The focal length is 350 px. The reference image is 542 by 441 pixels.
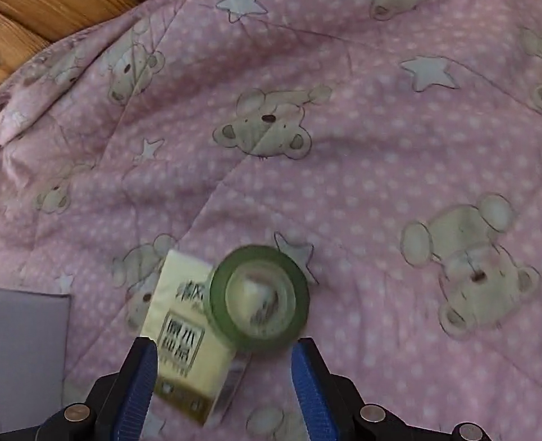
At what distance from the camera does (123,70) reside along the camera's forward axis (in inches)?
8.26

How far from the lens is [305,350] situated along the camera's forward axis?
108 millimetres

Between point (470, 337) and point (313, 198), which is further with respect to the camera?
point (313, 198)

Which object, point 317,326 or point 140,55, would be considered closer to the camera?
point 317,326

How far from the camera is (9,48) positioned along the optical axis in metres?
0.217

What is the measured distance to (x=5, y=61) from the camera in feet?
0.752

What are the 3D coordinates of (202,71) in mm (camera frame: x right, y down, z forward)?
(-40, -95, 201)

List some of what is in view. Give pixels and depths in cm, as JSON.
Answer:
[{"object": "pack", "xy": [181, 342], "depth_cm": 15.1}, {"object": "roll", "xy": [260, 298], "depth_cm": 15.1}]

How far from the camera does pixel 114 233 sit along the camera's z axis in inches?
8.32

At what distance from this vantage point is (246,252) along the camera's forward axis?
0.503ft

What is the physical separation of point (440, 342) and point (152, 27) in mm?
241

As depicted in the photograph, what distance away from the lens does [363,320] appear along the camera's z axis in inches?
5.75

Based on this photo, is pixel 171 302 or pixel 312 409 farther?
pixel 171 302

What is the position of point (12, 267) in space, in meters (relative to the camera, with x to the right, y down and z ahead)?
(-0.251, 0.041, 0.268)

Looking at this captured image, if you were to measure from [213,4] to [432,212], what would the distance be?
0.544 feet

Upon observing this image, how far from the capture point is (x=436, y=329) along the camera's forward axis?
13.2 centimetres

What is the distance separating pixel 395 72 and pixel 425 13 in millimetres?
49

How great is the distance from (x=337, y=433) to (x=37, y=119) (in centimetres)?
35.1
